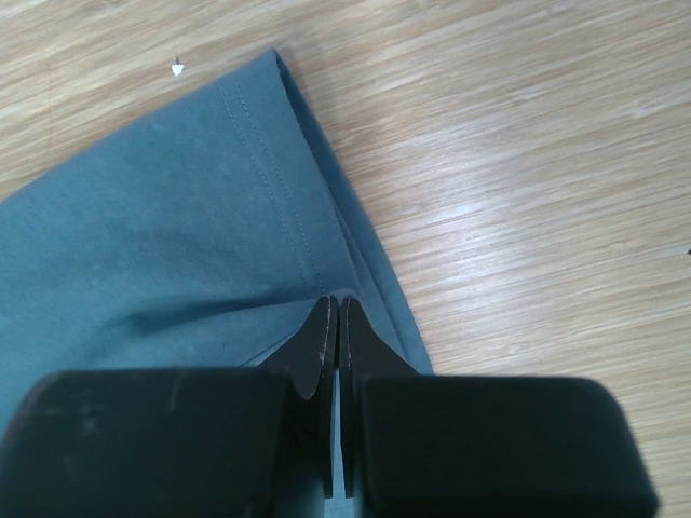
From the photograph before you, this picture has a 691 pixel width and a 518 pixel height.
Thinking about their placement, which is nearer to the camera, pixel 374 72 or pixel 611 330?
pixel 374 72

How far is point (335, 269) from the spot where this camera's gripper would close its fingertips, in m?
0.028

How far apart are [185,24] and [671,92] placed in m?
0.181

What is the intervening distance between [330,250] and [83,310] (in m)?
0.117

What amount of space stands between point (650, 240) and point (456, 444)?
0.178 meters

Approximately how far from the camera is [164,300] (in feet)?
0.602

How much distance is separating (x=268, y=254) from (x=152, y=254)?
5.0 centimetres

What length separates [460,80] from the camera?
156 mm

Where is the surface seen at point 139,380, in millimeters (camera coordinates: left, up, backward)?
(17, -10, -34)

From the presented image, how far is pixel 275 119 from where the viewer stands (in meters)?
0.159

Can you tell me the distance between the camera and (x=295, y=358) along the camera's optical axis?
8.9cm

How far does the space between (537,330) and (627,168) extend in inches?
2.90

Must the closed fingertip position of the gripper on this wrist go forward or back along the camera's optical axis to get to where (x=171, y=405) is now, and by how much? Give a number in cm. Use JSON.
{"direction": "back", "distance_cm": 11.6}

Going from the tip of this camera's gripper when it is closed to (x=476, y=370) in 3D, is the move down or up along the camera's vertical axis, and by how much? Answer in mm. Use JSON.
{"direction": "down", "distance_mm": 33}

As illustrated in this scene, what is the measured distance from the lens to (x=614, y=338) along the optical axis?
0.180 metres

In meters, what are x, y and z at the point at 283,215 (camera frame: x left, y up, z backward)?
(0.026, 0.017, -0.170)

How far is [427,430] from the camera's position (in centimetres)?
3.2

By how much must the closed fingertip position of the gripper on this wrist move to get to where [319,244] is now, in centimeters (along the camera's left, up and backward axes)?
(0.9, 2.4, -2.2)

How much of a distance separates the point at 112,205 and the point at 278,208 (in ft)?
0.227

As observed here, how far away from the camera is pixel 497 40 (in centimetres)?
15.1

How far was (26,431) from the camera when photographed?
0.105 feet

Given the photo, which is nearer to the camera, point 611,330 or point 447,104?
point 447,104

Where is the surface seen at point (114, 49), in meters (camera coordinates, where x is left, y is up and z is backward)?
(0.091, 0.082, -0.163)

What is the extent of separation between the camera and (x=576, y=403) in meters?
0.033
